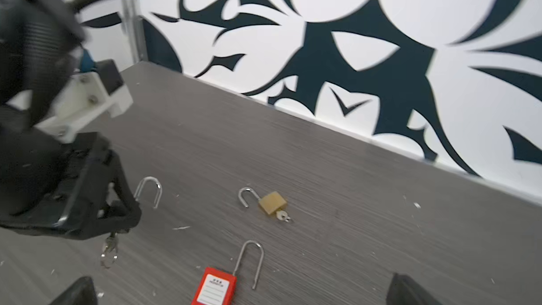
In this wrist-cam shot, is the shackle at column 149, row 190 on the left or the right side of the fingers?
left

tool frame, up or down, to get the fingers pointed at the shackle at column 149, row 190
down

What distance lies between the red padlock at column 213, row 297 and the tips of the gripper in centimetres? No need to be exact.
27

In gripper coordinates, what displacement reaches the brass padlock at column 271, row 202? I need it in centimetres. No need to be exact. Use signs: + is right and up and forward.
[4, -22, 29]

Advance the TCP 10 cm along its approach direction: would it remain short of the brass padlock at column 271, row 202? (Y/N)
Y.

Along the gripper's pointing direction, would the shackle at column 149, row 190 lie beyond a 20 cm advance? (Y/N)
Y.

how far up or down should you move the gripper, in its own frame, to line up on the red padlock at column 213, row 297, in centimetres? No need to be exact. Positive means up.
-22

